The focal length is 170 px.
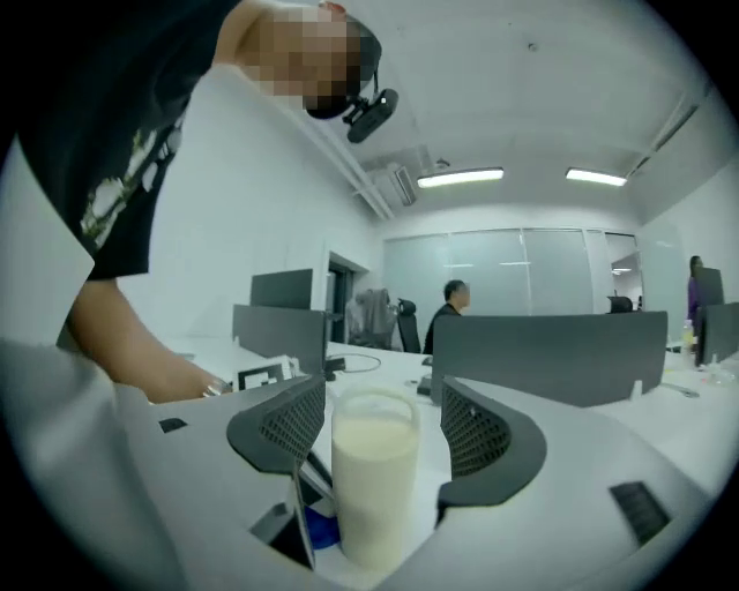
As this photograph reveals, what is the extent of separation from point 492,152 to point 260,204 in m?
3.348

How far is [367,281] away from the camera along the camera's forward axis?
10.060 ft

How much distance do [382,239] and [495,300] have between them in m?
2.105

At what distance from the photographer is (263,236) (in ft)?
4.285

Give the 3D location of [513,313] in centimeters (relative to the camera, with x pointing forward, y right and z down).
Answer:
(213.7, 194.9, 28.5)

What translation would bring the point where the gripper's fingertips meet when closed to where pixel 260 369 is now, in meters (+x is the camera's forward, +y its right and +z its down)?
(0.050, -0.119, 0.029)

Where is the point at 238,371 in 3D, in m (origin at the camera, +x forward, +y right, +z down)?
(0.148, -0.150, 0.083)

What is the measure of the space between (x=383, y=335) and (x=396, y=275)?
5.031ft

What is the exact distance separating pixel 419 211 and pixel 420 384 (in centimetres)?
295.4

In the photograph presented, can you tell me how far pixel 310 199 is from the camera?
1771 millimetres

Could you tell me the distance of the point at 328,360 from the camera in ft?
2.093

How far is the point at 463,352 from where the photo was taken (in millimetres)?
399

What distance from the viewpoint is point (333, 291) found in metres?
2.652

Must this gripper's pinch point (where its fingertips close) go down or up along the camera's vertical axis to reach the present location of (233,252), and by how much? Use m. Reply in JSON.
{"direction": "up", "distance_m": 0.369}

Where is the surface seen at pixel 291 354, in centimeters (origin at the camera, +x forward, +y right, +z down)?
(63.8, -35.0, 24.8)

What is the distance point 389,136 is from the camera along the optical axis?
1.992 metres

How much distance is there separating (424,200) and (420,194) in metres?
0.152

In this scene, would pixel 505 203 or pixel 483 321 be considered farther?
pixel 505 203

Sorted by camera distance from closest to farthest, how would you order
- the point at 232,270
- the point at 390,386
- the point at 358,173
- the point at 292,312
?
the point at 390,386 → the point at 292,312 → the point at 232,270 → the point at 358,173

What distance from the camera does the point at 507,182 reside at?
221.9cm

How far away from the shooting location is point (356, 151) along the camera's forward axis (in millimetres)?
2249

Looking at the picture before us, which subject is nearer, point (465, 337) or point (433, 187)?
point (465, 337)

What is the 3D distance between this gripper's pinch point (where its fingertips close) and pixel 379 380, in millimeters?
576

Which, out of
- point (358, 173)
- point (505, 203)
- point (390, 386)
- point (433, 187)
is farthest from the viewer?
point (433, 187)

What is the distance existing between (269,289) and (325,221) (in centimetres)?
137.3

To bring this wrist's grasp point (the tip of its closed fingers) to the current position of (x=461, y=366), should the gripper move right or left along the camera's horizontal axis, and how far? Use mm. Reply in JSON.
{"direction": "right", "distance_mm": 217}

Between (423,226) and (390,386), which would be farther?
(423,226)
